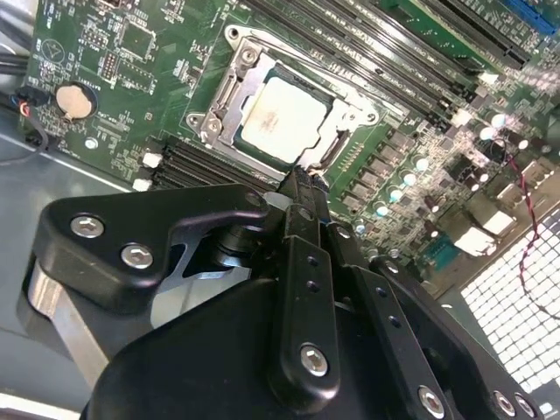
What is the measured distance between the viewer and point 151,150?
0.21 m

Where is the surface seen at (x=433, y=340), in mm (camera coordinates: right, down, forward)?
(43, 37, 96)

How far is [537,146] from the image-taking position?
215mm

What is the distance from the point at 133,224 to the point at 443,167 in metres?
0.21

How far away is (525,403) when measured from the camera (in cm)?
8.0

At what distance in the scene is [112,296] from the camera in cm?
6.5

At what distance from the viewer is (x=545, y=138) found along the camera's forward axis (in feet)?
0.71

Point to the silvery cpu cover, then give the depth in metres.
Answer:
[228, 106], 0.204 metres

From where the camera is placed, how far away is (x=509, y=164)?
0.747 feet

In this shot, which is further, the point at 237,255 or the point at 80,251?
the point at 237,255

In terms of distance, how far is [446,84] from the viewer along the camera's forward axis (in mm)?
200

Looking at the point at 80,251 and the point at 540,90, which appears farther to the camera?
the point at 540,90

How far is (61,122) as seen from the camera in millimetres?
215

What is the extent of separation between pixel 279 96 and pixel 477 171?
0.14 m

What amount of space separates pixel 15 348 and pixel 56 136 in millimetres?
140

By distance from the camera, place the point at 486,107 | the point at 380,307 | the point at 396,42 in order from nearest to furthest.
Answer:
the point at 380,307, the point at 396,42, the point at 486,107

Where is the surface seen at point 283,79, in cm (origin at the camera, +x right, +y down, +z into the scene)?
(0.3, -7.3, 19.7)

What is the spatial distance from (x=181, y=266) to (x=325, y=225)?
5.6cm
